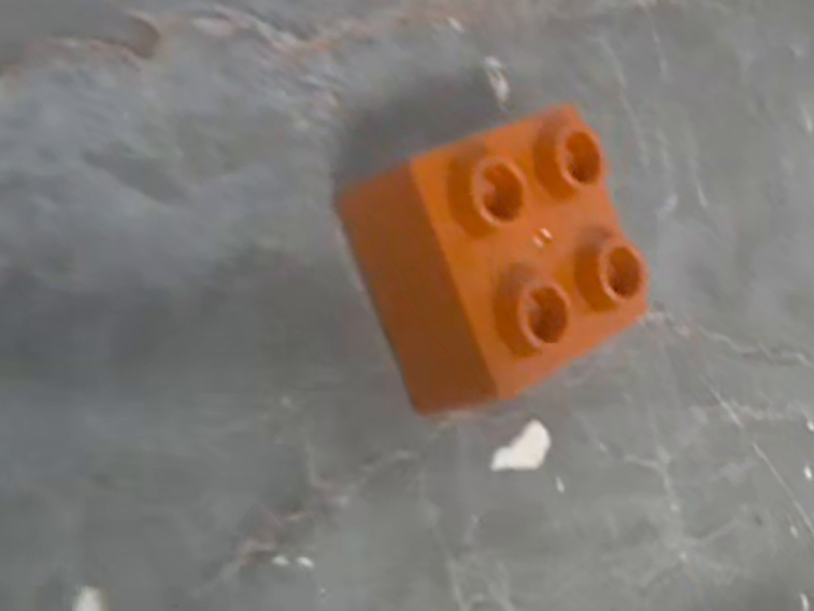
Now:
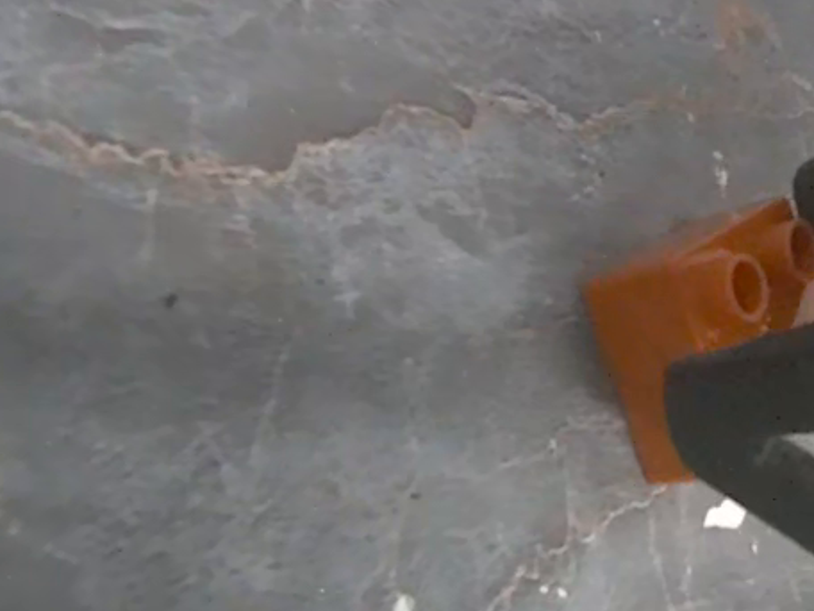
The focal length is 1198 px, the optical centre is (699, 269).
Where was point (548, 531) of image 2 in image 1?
[284, 496]
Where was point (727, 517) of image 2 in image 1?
[522, 456]
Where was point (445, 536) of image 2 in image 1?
[143, 517]
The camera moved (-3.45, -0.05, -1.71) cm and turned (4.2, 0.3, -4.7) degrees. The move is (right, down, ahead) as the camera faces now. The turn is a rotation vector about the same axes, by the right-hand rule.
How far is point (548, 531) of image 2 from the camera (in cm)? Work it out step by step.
In image 1: (284, 496)
Lens distortion: small, but non-square pixels can throw off triangulation
Depth by eye ≈ 16.6 cm
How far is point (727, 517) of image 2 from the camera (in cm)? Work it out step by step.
In image 1: (522, 456)
Lens distortion: small, but non-square pixels can throw off triangulation
Depth by eye ≈ 19.4 cm
